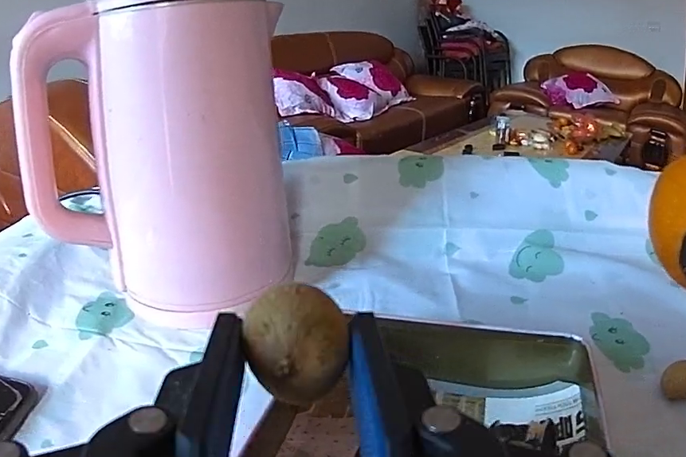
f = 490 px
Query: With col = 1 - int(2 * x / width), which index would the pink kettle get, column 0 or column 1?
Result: column 1
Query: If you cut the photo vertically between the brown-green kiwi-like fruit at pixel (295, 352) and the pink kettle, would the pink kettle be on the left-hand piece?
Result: yes
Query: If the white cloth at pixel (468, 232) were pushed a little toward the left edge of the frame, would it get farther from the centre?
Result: no
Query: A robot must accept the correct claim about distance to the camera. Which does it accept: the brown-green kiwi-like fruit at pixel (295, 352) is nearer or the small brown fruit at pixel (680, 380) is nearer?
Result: the brown-green kiwi-like fruit is nearer
